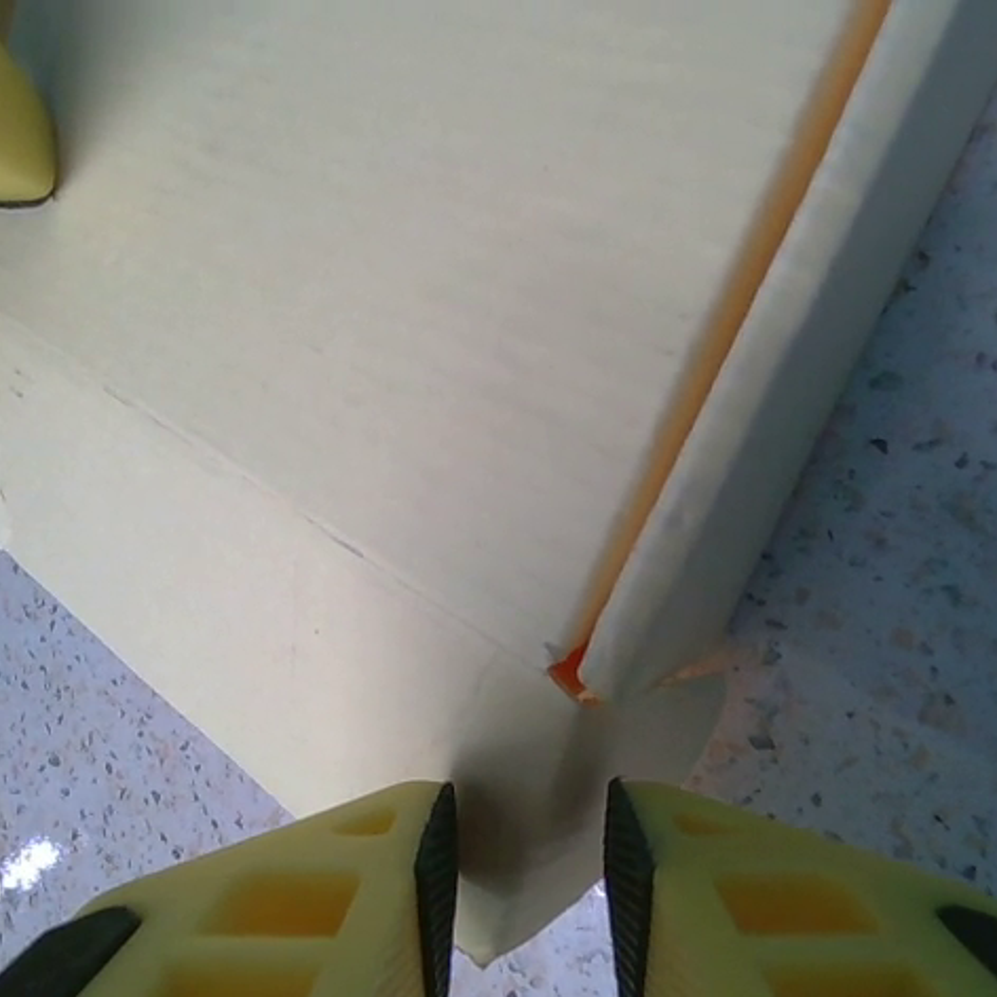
From the wrist cam's viewpoint, getting the tool on the box at x=389, y=275 means going up.
Horizontally, the box at x=389, y=275 is offset from the gripper to the left.
Moving straight along its axis, the tool tip reaches the level of the box at x=389, y=275 after 3.0 cm.
